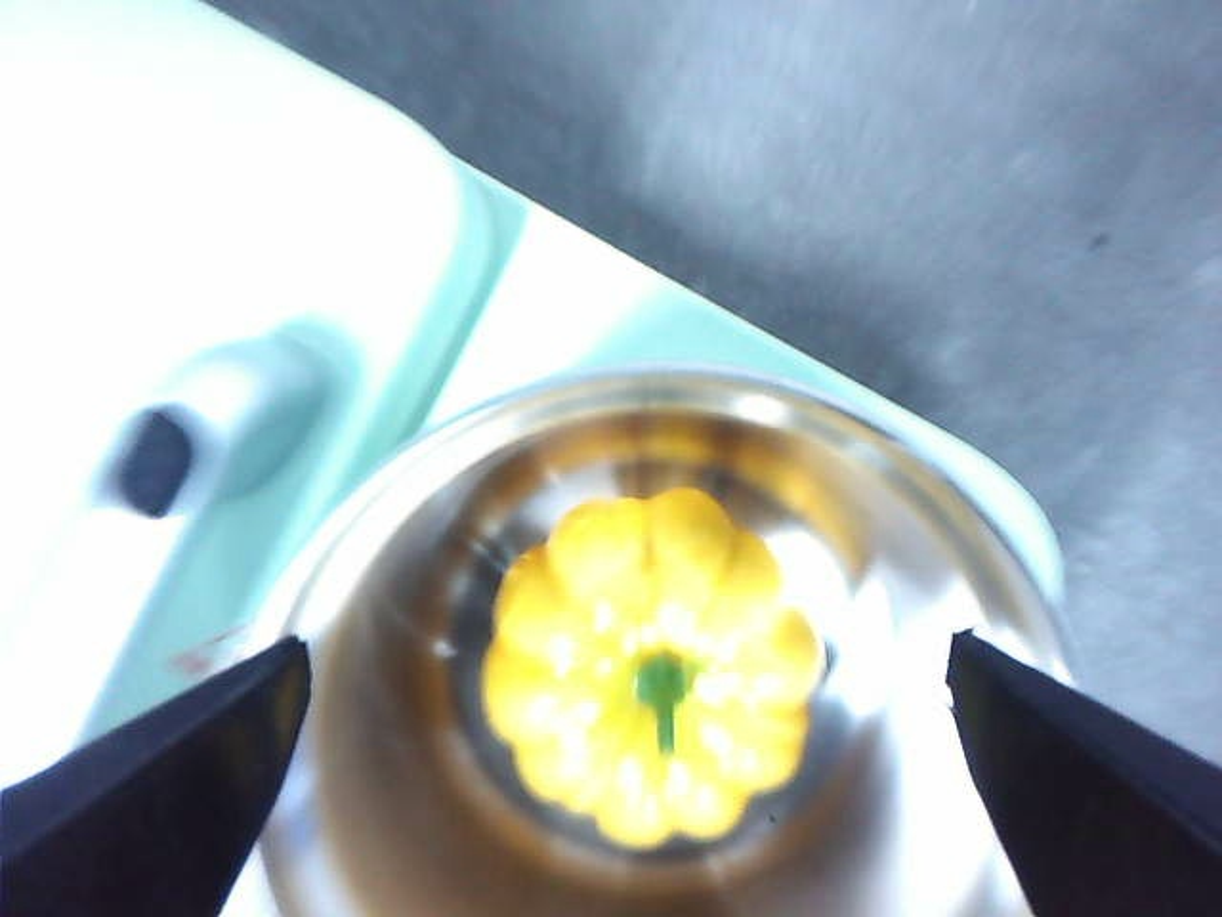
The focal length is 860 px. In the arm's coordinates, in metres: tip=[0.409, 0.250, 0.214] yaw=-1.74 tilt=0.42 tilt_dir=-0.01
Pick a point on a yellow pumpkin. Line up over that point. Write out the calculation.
Yellow pumpkin: pixel (653, 694)
Where the gripper would land: (649, 605)
Error right in the image ≈ 0.001 m
Error up in the image ≈ -0.019 m
Image right, in the arm's axes = (cos(yaw), sin(yaw)) = (cos(-1.74), sin(-1.74)) = (-0.168, -0.986)
Image up, in the arm's axes = (-sin(yaw), cos(yaw)) = (0.986, -0.168)
Move = error right * image right + error up * image up = 0.001 * (-0.168, -0.986) + (-0.019) * (0.986, -0.168) = (-0.019, 0.002) m
Target = tip + move = (0.409, 0.250) + (-0.019, 0.002) = (0.390, 0.252) m
Length of the move = sqrt((-0.019)^2 + 0.002^2) = 0.019 m
Lined up before the move (within 0.02 m)? 0.019 < 0.02, so yes
